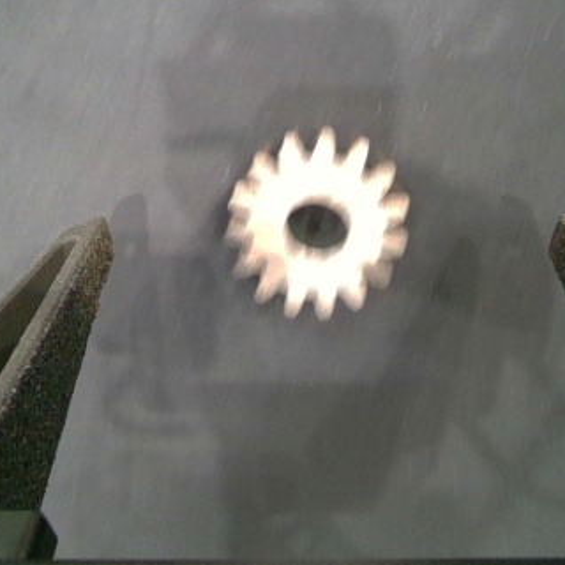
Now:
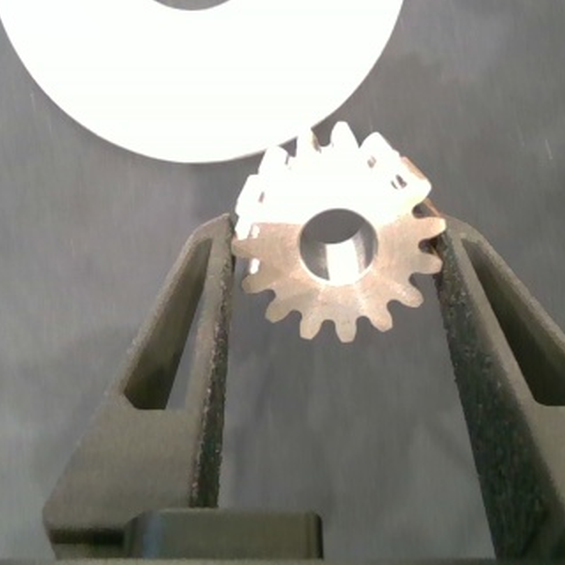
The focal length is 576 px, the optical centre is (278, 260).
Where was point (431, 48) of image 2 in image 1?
out of view
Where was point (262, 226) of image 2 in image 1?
moved
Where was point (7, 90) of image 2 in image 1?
out of view
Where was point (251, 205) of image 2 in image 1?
moved
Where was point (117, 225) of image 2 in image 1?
[63, 27]
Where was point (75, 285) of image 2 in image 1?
[9, 118]
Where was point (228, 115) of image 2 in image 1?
out of view
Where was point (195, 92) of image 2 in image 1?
out of view
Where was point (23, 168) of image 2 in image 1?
out of view
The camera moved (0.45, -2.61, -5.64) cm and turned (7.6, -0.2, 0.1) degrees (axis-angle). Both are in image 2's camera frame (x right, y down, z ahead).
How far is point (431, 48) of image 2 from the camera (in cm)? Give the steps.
Same point in image 1: out of view, so can't triangulate
Depth by eye ≈ 18.9 cm
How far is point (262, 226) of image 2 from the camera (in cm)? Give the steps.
Same point in image 1: it moved, so can't triangulate
Depth by eye ≈ 10.7 cm
